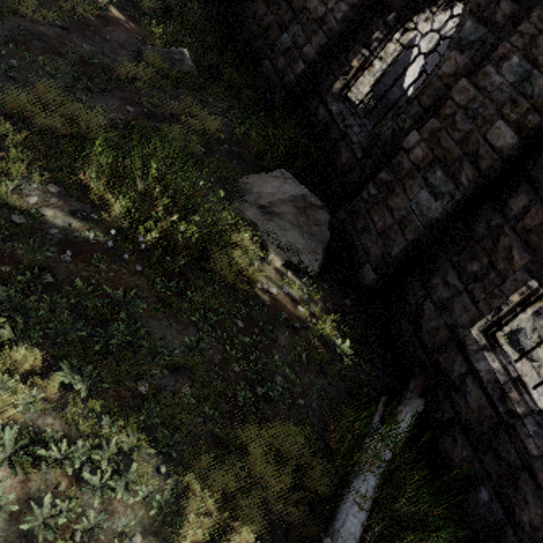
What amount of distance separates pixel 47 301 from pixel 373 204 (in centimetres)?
458

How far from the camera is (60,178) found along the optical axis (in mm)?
5726

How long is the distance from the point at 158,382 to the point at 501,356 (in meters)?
3.99

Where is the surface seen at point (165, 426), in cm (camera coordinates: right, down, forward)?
(-80, 118, 441)

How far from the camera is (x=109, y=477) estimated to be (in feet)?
13.3

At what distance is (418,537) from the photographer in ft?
15.2

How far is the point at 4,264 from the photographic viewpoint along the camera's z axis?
4738mm

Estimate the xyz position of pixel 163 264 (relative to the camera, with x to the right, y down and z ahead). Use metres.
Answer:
(-1.10, -0.11, 5.68)

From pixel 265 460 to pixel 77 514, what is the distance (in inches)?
55.5

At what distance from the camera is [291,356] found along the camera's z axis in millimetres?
5923

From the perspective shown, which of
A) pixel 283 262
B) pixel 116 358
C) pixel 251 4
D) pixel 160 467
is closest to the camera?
pixel 160 467

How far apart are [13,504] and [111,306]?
70.3 inches

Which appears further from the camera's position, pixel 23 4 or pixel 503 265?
pixel 23 4

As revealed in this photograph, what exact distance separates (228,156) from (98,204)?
9.41 feet

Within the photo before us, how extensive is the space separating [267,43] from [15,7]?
203 inches

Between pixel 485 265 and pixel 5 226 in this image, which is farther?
pixel 485 265

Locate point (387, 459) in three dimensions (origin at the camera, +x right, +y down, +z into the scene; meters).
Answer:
(1.23, 1.89, 5.50)

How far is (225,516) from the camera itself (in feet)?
13.9

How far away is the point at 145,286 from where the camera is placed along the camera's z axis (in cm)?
541

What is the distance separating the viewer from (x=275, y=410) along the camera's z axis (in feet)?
17.4

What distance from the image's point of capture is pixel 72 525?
3703mm

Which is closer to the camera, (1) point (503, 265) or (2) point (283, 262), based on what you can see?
(1) point (503, 265)

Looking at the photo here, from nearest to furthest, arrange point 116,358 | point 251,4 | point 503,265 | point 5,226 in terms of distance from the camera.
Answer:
1. point 116,358
2. point 5,226
3. point 503,265
4. point 251,4
